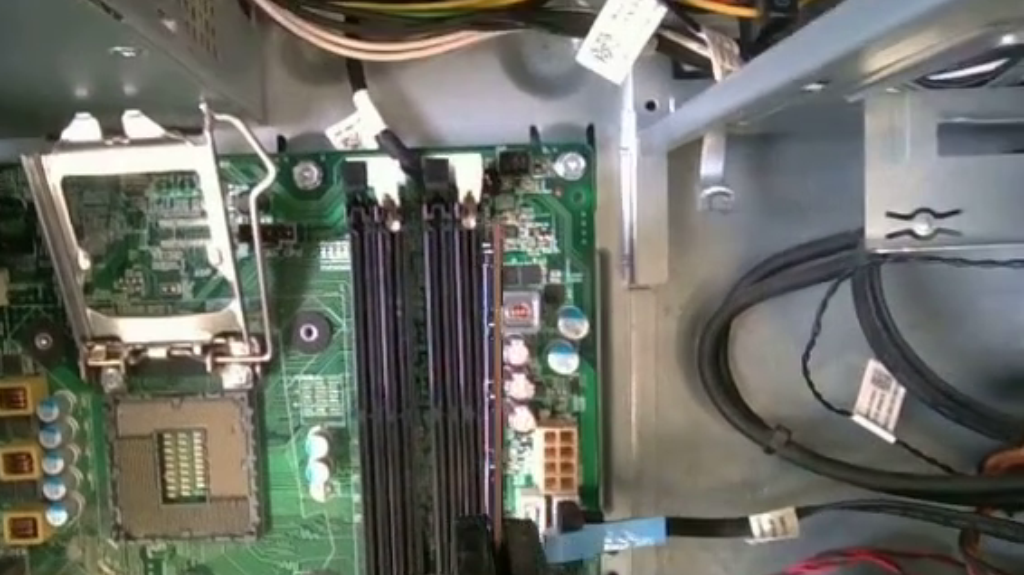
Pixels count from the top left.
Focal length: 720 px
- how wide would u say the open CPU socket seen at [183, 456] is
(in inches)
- approx. 1.6 in
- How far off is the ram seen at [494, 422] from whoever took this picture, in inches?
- approx. 7.6 in
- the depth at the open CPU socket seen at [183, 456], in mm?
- approx. 202 mm
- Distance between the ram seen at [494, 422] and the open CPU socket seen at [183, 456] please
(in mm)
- approx. 89 mm
